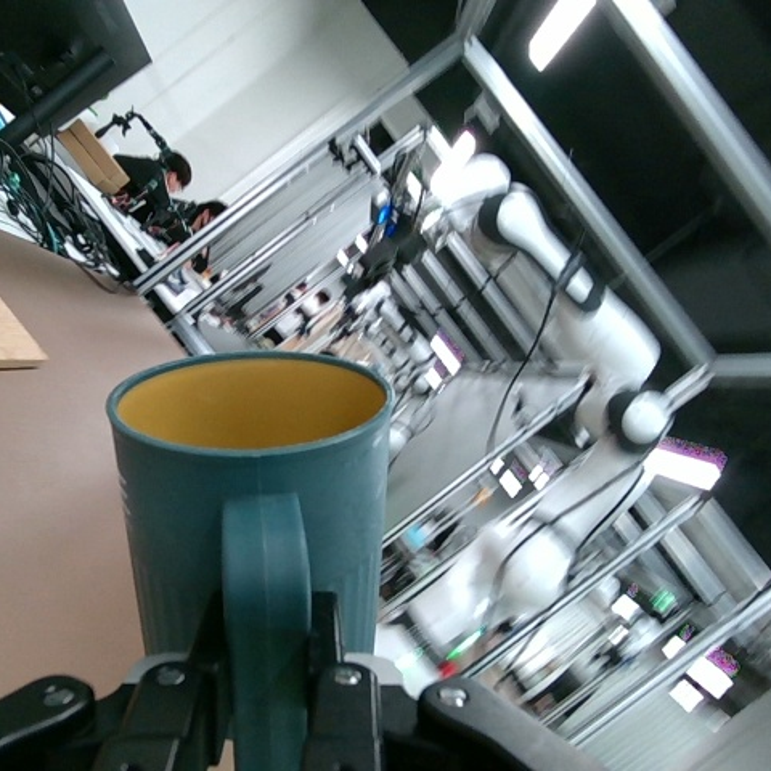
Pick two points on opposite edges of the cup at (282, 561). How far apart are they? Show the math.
True span ~ 6.9 cm
Opposite edges: (132, 561), (379, 561)
Apparent span = 379 - 132 = 247 px
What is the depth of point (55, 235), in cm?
131.5
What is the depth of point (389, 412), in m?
0.169
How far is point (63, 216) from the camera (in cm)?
142.2
